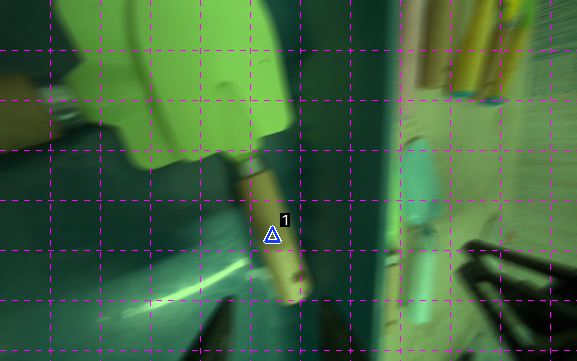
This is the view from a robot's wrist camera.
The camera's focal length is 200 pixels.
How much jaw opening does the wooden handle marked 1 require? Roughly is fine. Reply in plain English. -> About 2 cm across.
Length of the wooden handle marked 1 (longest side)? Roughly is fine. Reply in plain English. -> Looks like 9 cm.
